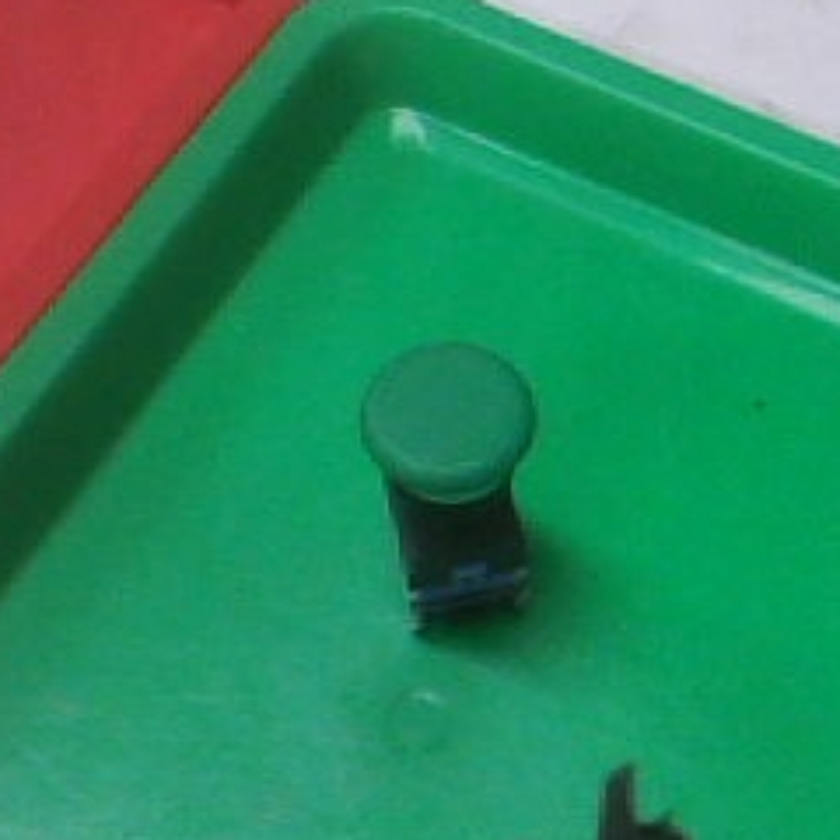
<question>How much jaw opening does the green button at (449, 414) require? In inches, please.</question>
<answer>Around 1.4 in across.</answer>
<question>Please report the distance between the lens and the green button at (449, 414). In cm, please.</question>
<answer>36.9 cm, roughly.</answer>
